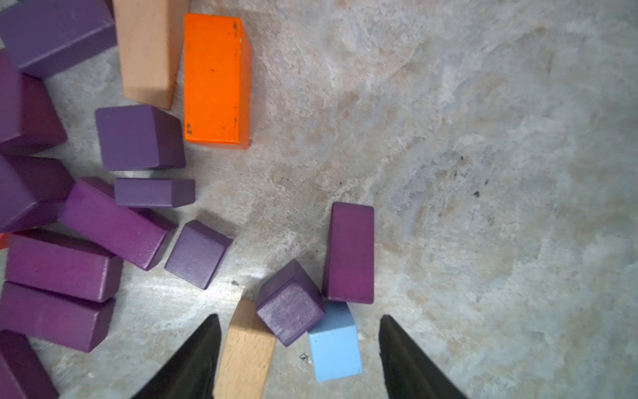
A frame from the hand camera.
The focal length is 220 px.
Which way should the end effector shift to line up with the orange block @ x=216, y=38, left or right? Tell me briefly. Should be left.
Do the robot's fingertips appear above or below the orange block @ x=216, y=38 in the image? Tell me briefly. The robot's fingertips appear below the orange block @ x=216, y=38 in the image.
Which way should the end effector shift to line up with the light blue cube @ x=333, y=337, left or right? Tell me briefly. Should be right.
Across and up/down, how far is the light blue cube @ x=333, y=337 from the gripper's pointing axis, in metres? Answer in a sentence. Move 0.017 m to the right and 0.046 m down.
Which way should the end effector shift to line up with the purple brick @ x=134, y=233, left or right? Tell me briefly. Should be left.
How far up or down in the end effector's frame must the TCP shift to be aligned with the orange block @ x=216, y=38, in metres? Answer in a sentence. For the arm to point straight at the orange block @ x=216, y=38, its up/down shift in the tool frame is 0.105 m up.
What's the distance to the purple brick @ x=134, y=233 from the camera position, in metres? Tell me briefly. Roughly 0.136 m.
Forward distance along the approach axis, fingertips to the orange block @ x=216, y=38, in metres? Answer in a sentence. That'd be 0.071 m.
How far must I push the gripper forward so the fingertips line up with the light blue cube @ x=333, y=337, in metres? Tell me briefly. Approximately 0.027 m.
